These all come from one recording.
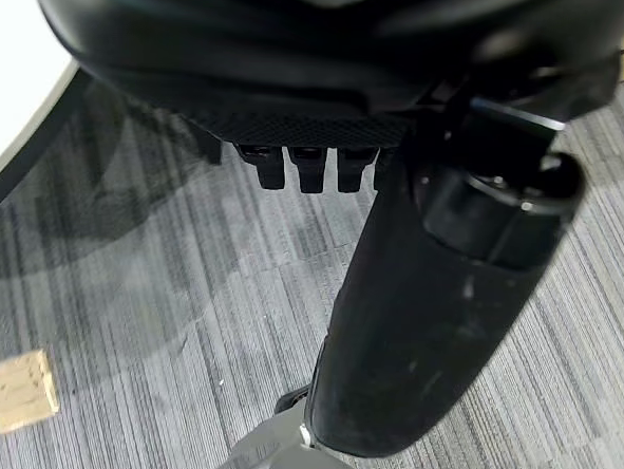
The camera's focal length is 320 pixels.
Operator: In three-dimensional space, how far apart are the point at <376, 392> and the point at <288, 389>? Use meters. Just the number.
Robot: 0.57
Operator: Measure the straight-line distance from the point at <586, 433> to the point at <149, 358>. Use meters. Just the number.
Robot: 0.80
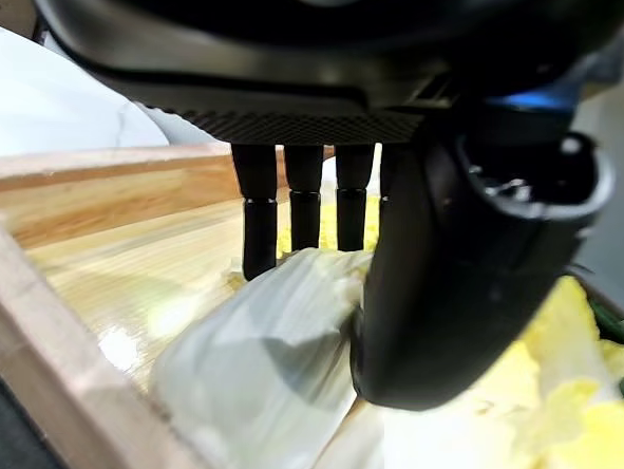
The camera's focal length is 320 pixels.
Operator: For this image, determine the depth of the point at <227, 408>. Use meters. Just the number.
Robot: 0.09
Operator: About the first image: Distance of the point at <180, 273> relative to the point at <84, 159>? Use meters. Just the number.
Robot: 0.32
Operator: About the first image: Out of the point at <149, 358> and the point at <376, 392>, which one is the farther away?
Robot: point at <149, 358>
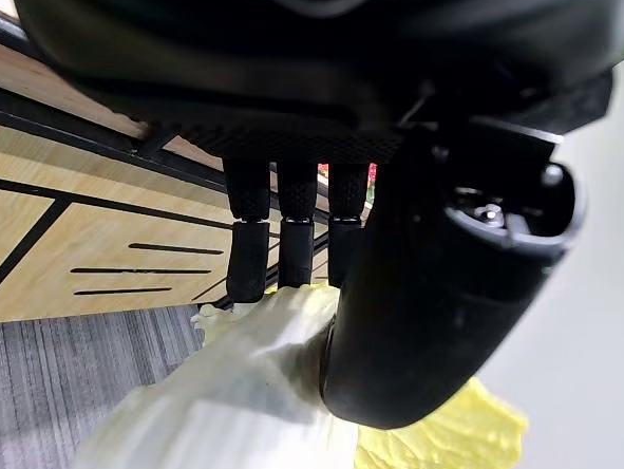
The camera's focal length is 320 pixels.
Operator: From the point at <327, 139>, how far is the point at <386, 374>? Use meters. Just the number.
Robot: 0.06
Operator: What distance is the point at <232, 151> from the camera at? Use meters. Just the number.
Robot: 0.09
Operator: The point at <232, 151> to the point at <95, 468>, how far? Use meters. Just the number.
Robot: 0.10
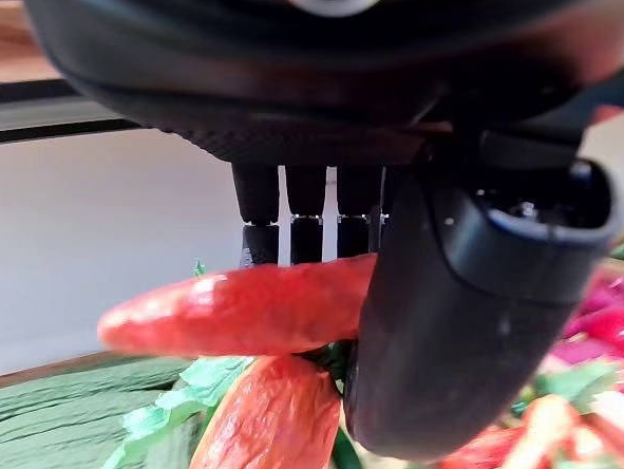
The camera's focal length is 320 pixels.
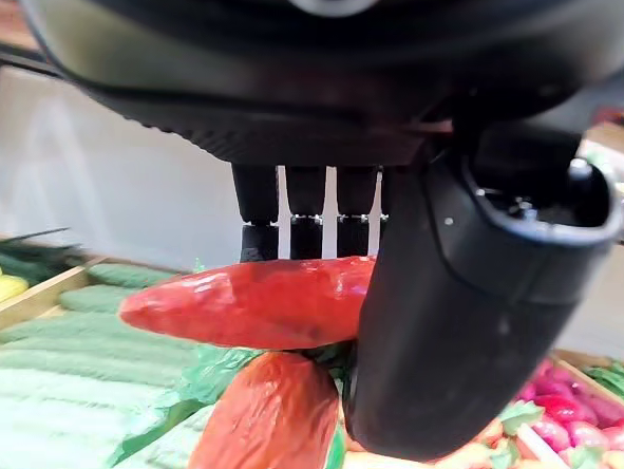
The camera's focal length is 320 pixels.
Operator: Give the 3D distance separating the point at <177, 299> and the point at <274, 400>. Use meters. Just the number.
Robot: 0.04
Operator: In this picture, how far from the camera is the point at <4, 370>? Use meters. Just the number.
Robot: 0.34
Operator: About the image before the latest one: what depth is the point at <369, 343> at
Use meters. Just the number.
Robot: 0.07
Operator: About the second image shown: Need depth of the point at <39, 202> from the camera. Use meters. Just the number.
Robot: 0.16
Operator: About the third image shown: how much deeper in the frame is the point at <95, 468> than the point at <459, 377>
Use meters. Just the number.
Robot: 0.03
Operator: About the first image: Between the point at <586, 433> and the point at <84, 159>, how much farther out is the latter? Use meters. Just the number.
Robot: 0.16
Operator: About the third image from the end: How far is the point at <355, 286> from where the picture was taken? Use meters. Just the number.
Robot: 0.07
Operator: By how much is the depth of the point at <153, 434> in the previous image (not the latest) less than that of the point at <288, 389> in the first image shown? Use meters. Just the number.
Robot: 0.44
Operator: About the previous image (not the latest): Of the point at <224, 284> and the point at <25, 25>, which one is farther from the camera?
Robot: point at <25, 25>
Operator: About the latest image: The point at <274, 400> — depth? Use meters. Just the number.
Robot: 0.09
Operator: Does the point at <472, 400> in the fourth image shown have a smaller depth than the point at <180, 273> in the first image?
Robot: yes
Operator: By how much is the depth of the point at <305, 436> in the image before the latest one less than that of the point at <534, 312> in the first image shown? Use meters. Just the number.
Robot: 0.50
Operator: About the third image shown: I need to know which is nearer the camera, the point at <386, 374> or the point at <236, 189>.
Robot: point at <386, 374>
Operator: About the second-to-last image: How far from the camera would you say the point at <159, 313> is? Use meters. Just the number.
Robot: 0.09
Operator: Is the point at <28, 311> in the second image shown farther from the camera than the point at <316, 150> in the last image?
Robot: yes
